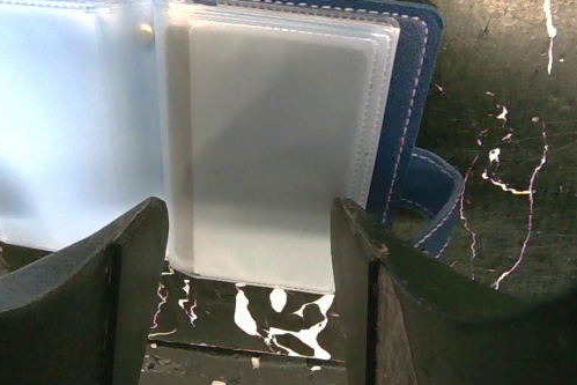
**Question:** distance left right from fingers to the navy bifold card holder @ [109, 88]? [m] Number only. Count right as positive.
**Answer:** -0.037

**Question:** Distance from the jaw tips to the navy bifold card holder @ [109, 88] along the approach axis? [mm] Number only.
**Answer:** 21

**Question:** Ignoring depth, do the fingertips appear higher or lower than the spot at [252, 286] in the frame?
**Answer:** higher

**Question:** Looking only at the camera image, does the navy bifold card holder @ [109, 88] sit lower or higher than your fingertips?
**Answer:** higher

